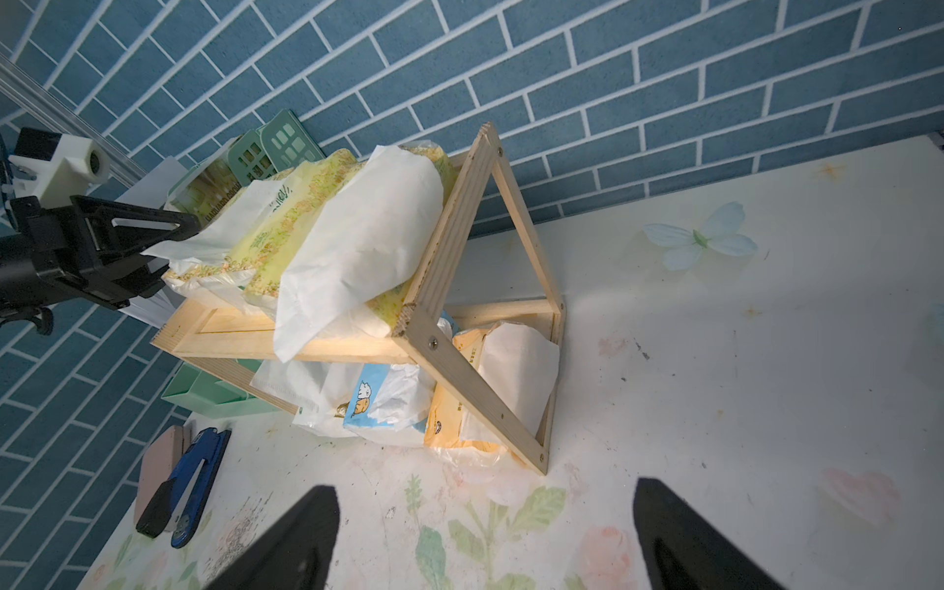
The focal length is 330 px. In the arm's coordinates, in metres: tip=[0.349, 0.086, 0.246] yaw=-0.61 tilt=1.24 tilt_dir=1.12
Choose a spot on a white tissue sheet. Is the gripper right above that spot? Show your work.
White tissue sheet: pixel (359, 254)
Going straight down, the gripper lands at: (608, 582)
Error right in the image ≈ -0.051 m
Error up in the image ≈ 0.095 m
Image right, in the arm's axes = (cos(yaw), sin(yaw)) = (cos(-0.61), sin(-0.61)) = (0.820, -0.573)
Image up, in the arm's axes = (-sin(yaw), cos(yaw)) = (0.573, 0.820)
Move = error right × image right + error up × image up = -0.051 × (0.820, -0.573) + 0.095 × (0.573, 0.820) = (0.013, 0.107) m
Goal = tip + move = (0.349, 0.086) + (0.013, 0.107) = (0.362, 0.193) m
Length of the move = √(0.013² + 0.107²) = 0.108 m
Lined up (within 0.02 m)? 0.108 ≥ 0.02, so no
